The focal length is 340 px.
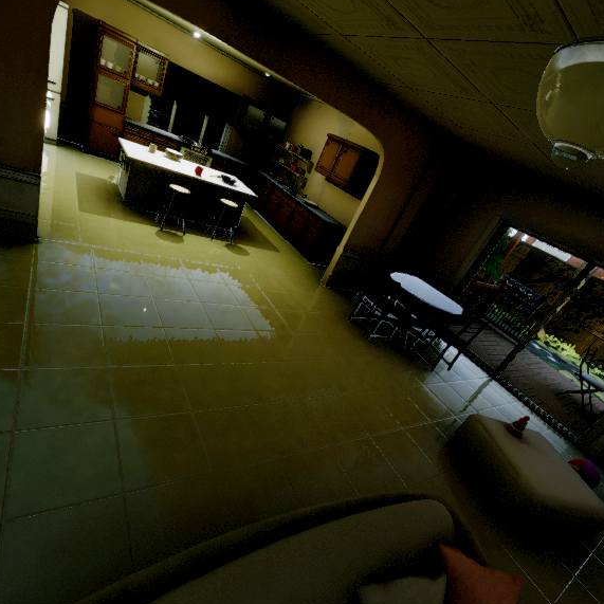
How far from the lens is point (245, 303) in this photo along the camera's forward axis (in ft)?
13.7

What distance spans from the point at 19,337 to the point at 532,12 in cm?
350

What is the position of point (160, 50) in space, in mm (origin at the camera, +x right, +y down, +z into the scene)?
(-2912, -5128, 6997)

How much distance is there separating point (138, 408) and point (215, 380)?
674 mm

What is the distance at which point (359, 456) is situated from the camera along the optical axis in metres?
2.74

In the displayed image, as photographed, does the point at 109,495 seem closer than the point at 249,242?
Yes

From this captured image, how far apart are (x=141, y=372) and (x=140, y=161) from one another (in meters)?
3.55

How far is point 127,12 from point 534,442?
9358 millimetres

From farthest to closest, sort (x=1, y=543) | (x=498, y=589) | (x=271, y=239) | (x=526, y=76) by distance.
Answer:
(x=271, y=239) → (x=526, y=76) → (x=1, y=543) → (x=498, y=589)

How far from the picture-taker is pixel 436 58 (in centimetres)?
260

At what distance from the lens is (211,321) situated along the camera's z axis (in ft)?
11.6

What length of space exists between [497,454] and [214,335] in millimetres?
2806

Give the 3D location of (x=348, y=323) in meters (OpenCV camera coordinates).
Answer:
(0.67, 0.32, 4.95)

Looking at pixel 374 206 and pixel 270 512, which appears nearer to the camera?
pixel 270 512

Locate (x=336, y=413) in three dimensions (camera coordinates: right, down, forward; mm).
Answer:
(315, 1029, 3093)

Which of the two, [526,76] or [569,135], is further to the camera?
[526,76]

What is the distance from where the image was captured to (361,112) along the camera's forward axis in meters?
4.44

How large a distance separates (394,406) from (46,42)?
4.48 meters

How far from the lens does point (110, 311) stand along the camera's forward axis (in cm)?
298

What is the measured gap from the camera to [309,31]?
3346mm

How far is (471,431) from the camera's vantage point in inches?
131

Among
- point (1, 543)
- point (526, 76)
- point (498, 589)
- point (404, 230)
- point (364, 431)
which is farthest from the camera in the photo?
point (404, 230)

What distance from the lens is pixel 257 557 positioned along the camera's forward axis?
96 centimetres
